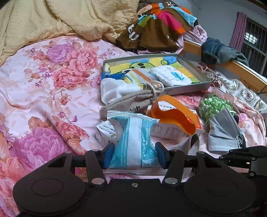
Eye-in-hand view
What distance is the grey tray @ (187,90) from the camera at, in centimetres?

Approx. 36.3 centimetres

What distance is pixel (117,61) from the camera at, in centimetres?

Approx. 48.8 centimetres

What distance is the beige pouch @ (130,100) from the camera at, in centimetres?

Approx. 24.0 centimetres

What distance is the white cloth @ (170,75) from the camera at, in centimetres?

Approx. 36.1 centimetres

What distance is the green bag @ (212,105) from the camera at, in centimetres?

Approx. 32.0 centimetres

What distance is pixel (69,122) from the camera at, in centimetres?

Approx. 21.7 centimetres

